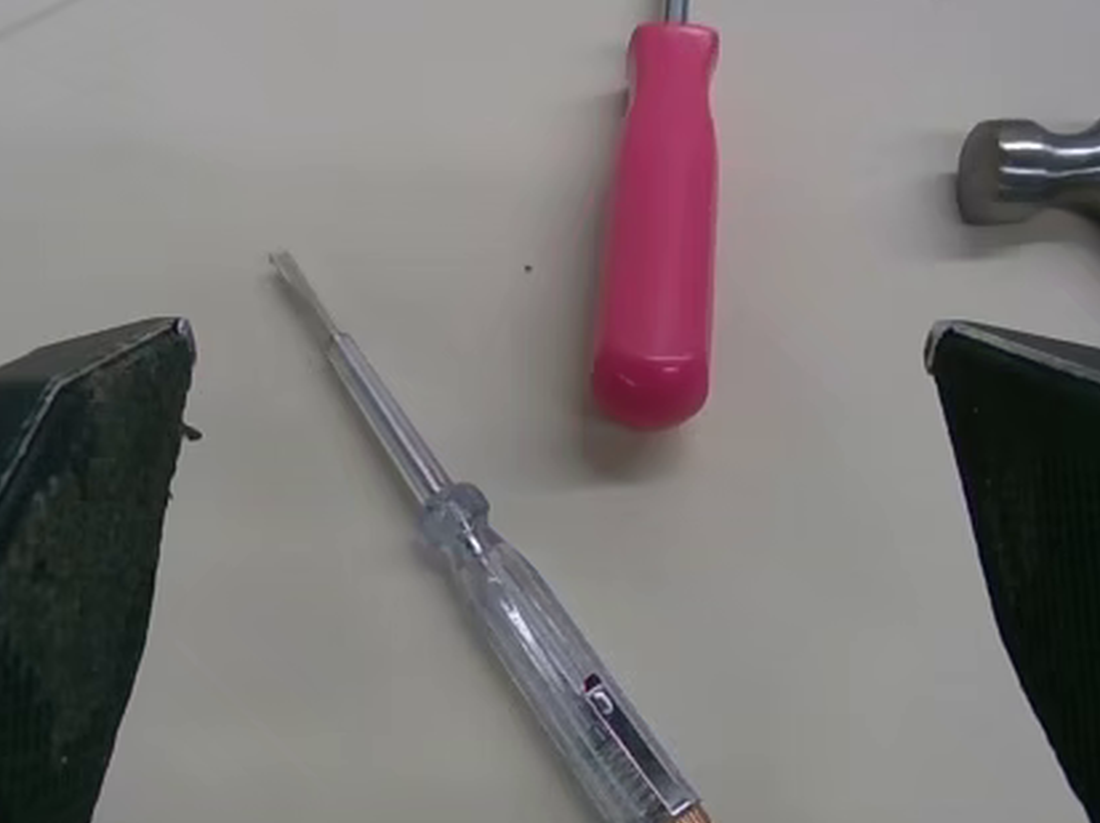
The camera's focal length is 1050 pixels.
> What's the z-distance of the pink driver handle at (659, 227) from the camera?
7.7 inches
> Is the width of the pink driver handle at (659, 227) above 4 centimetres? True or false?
False
